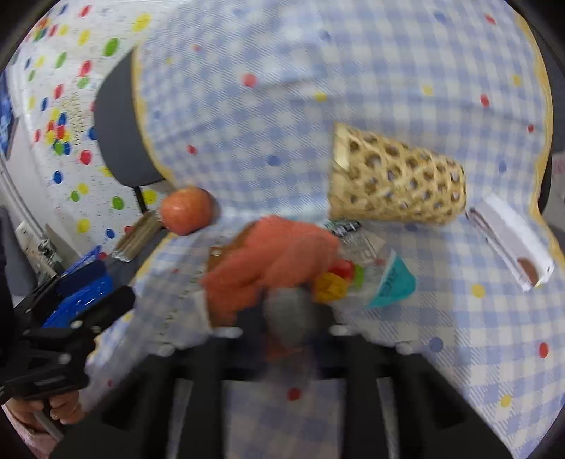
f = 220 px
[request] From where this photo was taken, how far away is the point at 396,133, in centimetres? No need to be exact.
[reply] Somewhere near 18 cm.
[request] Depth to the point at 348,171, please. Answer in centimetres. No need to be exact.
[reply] The camera is 15 cm from the point at 348,171.
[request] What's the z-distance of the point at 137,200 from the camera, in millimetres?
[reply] Maybe 377 mm.
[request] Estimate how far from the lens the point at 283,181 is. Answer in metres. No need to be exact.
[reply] Somewhere near 0.26 m.
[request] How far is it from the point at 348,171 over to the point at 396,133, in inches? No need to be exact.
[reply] I'd say 4 in.
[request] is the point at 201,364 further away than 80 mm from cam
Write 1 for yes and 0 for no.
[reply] 0
